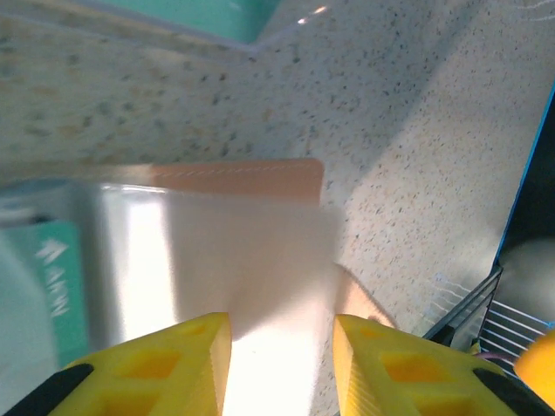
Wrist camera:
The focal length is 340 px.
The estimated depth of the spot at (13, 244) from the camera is 66 millimetres.
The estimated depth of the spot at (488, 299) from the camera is 533 millimetres.
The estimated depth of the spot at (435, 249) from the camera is 291 millimetres.
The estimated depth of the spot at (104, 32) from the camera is 78 millimetres.
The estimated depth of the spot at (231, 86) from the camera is 106 millimetres.
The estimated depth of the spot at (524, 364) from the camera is 94 millimetres.
